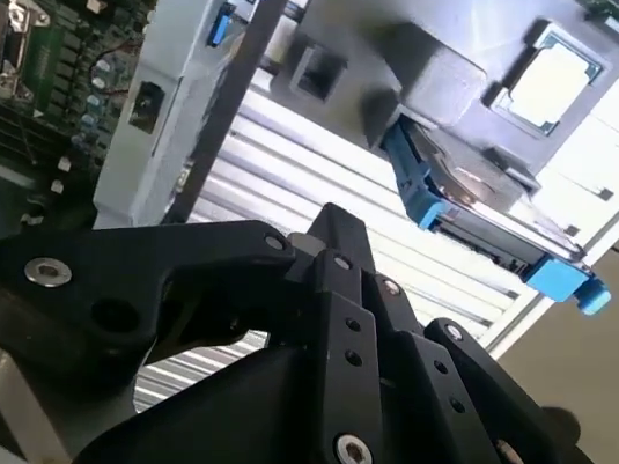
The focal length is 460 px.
Quick one: the spot at pixel (190, 212) or the spot at pixel (439, 341), which is farther out from the camera?
=> the spot at pixel (190, 212)
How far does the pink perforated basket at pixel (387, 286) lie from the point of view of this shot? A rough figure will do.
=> not in this picture
Give the pixel coordinates of the disk.
=> (479, 194)
